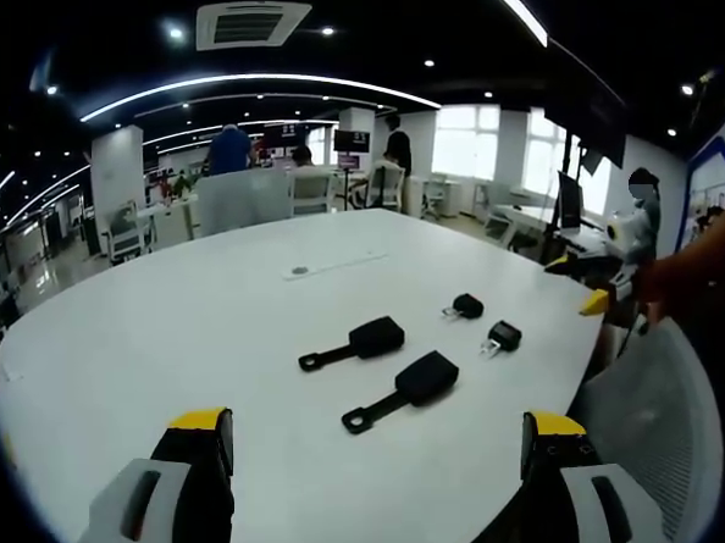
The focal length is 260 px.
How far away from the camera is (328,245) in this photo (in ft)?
2.626

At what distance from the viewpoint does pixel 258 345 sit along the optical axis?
37.4 cm

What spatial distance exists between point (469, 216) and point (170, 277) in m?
4.657

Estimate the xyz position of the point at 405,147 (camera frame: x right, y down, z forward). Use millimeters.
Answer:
(542, -1629, 3056)

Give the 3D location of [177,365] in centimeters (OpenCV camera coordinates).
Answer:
(-29.7, 14.1, 31.4)

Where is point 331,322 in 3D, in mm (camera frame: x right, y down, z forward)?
(-54, 88, 435)

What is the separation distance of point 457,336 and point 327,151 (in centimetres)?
606.2

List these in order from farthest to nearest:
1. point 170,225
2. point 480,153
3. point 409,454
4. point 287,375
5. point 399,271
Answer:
point 480,153 > point 170,225 > point 399,271 > point 287,375 > point 409,454

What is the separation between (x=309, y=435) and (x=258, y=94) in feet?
18.464

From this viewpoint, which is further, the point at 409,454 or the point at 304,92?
the point at 304,92

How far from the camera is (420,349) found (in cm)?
37.4

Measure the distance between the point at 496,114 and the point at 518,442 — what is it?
5.080 metres

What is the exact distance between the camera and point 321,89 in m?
4.325

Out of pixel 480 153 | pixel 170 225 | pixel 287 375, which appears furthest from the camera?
pixel 480 153

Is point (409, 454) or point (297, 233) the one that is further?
point (297, 233)

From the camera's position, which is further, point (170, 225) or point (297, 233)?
point (170, 225)

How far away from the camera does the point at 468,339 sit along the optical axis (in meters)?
0.393

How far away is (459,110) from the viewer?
4187 millimetres

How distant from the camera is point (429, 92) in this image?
13.349 feet

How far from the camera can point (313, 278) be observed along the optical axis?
1.931ft

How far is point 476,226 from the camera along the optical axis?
383.7 centimetres

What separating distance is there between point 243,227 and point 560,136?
4.491 meters

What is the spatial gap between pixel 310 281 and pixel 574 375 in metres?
0.562
